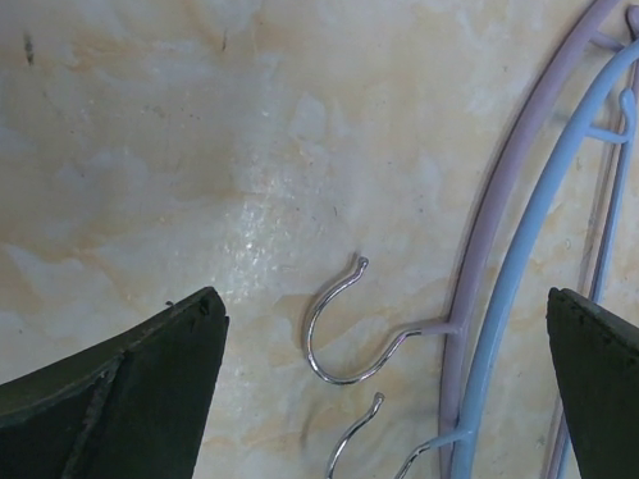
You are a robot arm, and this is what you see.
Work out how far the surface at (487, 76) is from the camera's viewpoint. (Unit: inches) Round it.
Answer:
10 inches
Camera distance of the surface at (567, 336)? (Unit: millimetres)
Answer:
126 millimetres
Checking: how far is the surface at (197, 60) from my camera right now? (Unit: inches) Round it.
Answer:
7 inches
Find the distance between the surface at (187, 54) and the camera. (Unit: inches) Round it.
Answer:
7 inches
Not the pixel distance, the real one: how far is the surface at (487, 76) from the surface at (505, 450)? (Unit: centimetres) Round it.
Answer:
22 centimetres
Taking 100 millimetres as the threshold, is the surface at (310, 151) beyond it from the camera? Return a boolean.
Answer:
True
